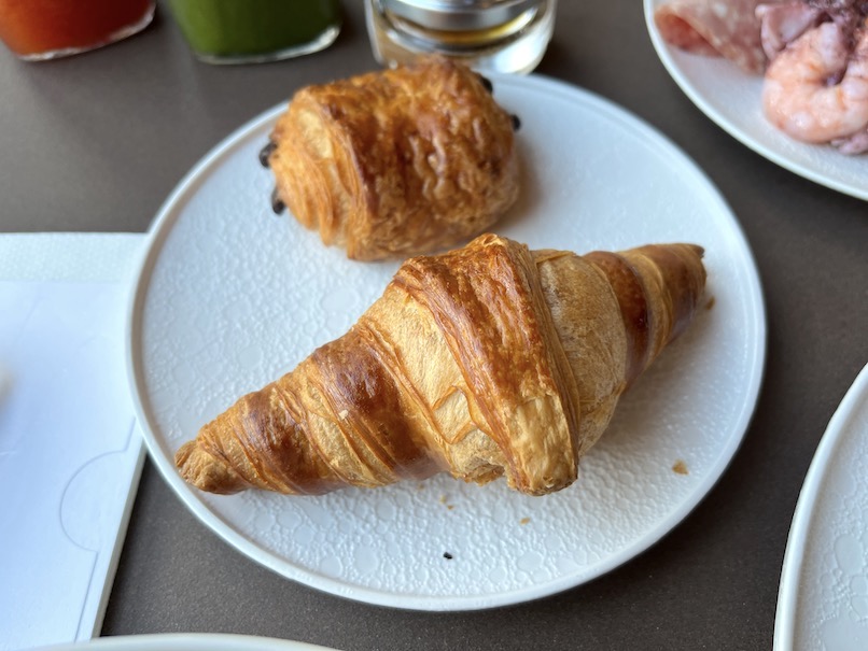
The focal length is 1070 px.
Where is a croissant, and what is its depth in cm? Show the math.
Position in the image: (460, 372)
Opposite edges: (184, 476), (701, 286)
Size in the image = sqrt((701 - 184)^2 + (476 - 286)^2) = 551 px
True size ≈ 16.0 cm
Depth = focal length * true size / size in the image = 1070 * 16.0 / 551 = 31.1 cm
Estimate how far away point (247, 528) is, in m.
0.329
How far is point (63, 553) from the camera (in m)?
0.332
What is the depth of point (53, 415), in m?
0.359
